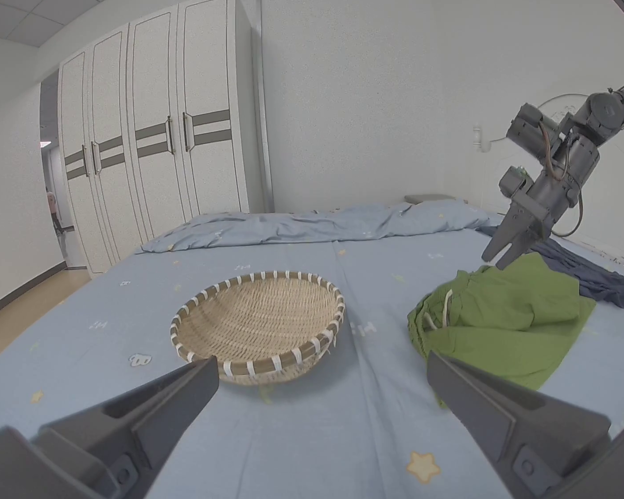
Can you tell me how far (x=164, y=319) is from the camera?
0.458 meters

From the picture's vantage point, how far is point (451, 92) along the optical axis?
1.425 m

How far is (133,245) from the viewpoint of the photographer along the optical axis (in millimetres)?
1456

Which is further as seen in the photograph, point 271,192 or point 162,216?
point 271,192

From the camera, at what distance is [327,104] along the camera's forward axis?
1.642m

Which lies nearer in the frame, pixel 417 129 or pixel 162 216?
pixel 162 216

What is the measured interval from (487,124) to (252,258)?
5.217 ft

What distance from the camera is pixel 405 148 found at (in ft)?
5.771

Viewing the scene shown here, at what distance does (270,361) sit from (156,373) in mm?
235

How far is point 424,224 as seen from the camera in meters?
0.902

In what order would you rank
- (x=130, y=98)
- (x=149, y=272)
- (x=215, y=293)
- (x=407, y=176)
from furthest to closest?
(x=407, y=176), (x=130, y=98), (x=149, y=272), (x=215, y=293)

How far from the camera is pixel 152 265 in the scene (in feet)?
2.530

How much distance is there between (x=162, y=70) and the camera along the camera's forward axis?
106.2cm

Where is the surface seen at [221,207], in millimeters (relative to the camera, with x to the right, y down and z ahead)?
(-574, -262, 1399)

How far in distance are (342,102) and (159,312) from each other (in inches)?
73.22

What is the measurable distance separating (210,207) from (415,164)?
1658mm

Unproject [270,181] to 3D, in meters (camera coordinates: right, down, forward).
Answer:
(-0.343, -0.556, 1.828)

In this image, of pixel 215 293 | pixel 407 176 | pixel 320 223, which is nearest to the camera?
pixel 215 293

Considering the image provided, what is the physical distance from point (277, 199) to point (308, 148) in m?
0.484

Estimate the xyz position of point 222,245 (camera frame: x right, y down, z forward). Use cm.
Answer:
(-36.9, -1.4, 91.2)

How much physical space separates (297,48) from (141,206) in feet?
5.535

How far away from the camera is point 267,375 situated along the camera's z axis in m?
0.243
